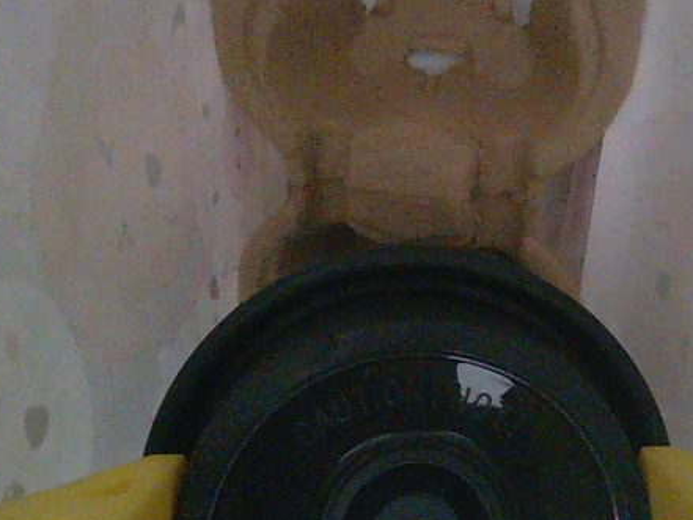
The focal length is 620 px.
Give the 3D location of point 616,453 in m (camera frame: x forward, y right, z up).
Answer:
(0.077, 0.035, -0.025)

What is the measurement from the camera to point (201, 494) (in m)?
0.079

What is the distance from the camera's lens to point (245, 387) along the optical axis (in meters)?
0.082

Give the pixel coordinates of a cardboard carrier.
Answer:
(428, 30)

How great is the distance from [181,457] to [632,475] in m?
0.063

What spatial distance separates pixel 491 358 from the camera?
3.03 inches

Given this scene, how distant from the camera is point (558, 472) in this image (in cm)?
7.7

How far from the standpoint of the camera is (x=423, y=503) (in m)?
0.078

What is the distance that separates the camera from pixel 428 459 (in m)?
0.077

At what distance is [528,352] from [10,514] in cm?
6.6

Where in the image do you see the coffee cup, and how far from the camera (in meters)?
(404, 409), 0.078 meters

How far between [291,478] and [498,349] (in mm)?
31

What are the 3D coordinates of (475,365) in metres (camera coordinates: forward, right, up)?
(0.077, 0.016, -0.013)

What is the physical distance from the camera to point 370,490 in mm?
78

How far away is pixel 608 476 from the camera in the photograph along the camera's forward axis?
7.7 centimetres
